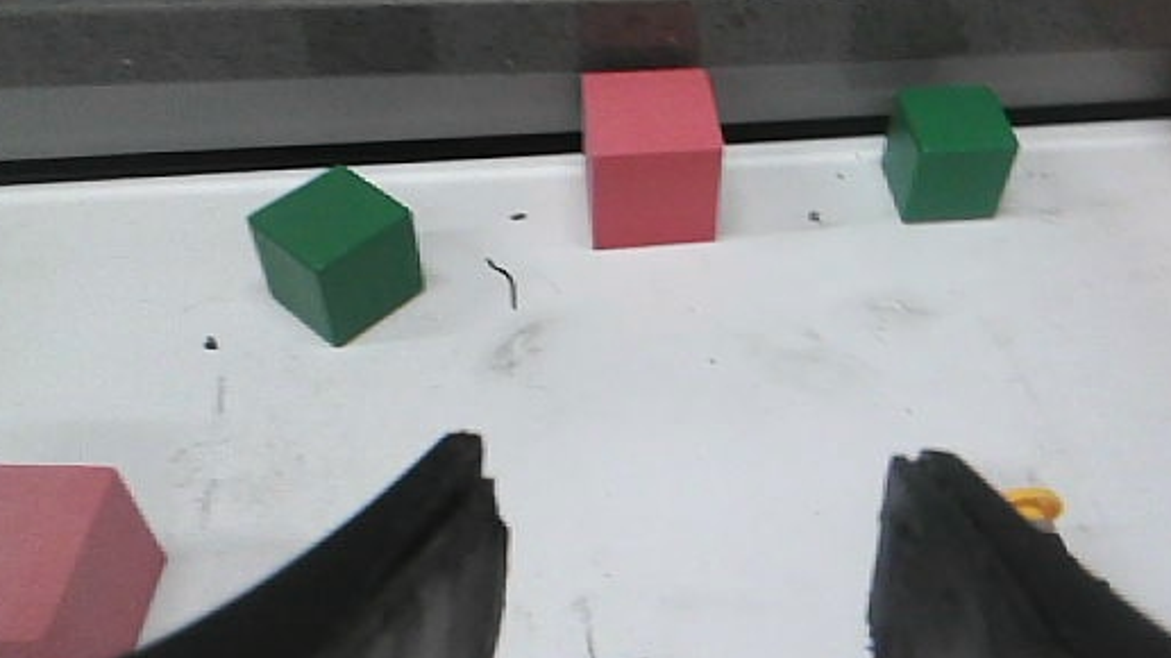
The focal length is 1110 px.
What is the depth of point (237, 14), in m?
0.484
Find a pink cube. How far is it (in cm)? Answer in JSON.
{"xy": [652, 123], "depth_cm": 49.5}
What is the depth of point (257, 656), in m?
0.072
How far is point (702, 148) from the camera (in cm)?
48.6
